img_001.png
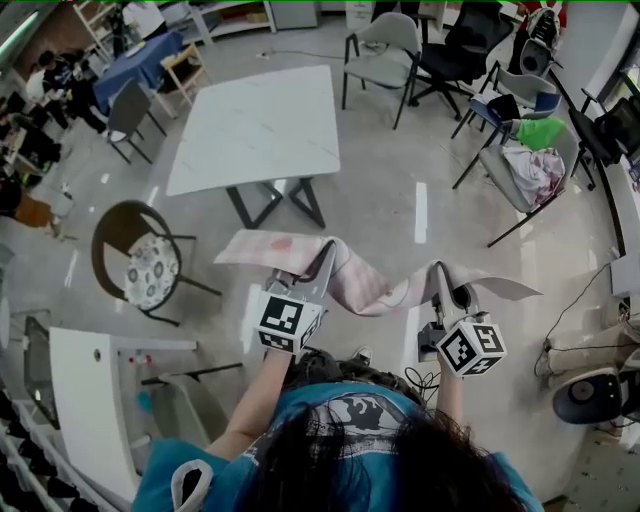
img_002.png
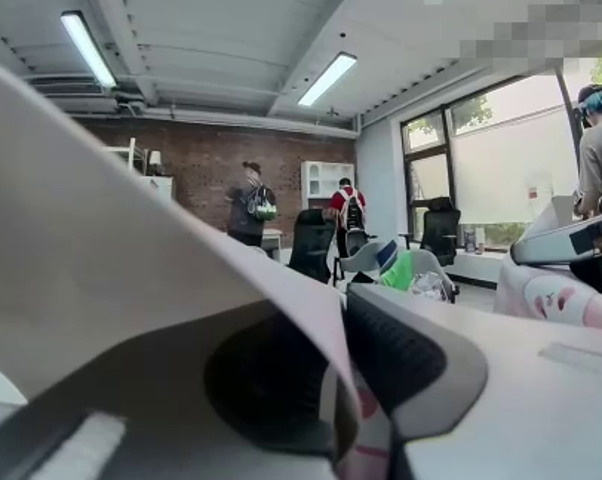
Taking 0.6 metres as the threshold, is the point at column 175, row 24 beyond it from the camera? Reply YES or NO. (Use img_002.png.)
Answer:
YES
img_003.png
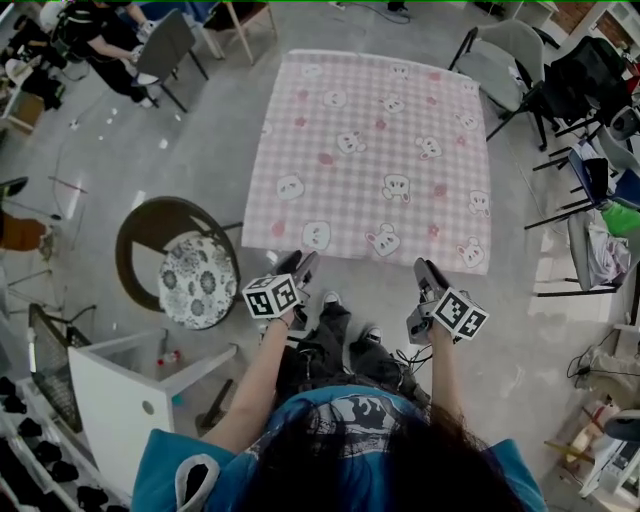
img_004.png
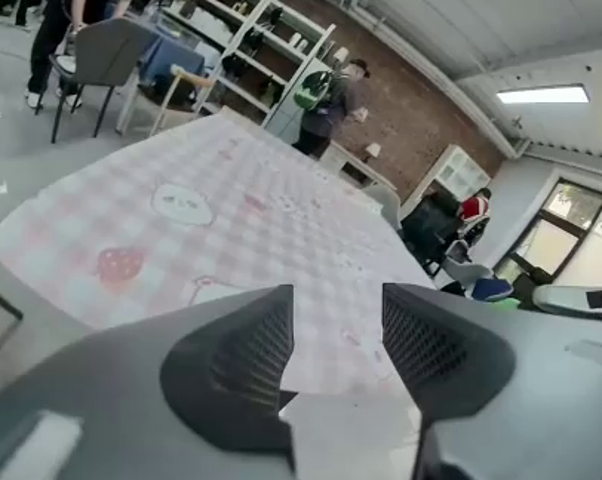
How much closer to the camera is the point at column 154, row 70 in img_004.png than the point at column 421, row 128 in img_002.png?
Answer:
1.81 metres
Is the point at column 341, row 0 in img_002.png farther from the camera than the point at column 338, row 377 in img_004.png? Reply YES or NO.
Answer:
YES
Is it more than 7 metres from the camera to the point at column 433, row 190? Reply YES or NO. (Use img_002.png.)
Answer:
NO
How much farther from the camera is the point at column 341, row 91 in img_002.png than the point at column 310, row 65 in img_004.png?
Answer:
0.55 metres
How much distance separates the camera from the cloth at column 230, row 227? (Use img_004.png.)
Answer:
0.29 metres
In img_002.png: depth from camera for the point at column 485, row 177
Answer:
2.24 metres
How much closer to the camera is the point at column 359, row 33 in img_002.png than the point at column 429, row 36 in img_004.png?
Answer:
0.36 metres
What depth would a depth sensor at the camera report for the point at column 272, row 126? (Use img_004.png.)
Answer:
2.64 metres
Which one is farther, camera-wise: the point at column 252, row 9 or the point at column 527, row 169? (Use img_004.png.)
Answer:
the point at column 527, row 169
